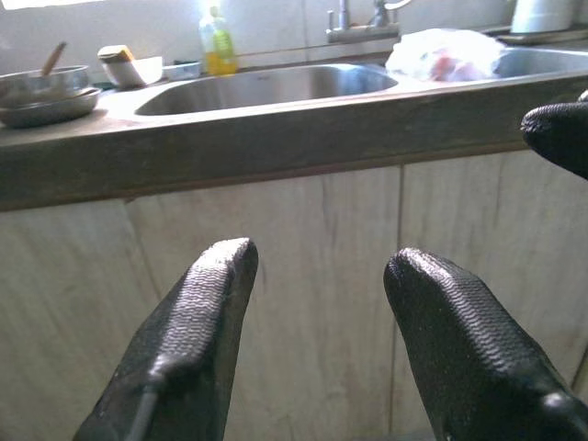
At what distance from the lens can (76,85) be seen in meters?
0.559

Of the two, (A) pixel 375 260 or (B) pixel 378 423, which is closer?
(A) pixel 375 260

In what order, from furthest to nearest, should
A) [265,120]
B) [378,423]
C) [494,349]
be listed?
[378,423], [265,120], [494,349]

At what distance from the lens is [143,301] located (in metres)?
0.613

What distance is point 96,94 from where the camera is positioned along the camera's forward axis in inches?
23.29

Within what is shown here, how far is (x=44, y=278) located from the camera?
1.912 ft

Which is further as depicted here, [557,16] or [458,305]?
[557,16]

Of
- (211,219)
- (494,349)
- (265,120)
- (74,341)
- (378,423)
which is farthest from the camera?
(378,423)

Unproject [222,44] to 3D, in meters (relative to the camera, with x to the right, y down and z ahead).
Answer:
(-0.167, -0.403, 0.861)

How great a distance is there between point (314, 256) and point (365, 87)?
1.357 ft

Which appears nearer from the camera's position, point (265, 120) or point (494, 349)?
point (494, 349)

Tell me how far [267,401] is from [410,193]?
517 millimetres

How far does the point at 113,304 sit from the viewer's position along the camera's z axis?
0.615m

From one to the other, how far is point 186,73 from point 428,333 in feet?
3.026

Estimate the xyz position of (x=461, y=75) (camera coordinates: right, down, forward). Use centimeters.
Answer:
(27.1, -23.4, 60.6)

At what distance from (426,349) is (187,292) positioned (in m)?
0.051

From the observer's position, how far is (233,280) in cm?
7.6

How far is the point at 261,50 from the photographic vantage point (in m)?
0.937

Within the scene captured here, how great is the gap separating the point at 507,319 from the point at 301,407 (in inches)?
31.61

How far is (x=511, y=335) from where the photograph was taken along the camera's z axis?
6.1cm

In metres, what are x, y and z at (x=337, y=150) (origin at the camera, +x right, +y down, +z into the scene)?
(0.054, -0.089, 0.480)

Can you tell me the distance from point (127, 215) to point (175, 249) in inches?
3.32

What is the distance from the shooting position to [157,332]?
0.062m
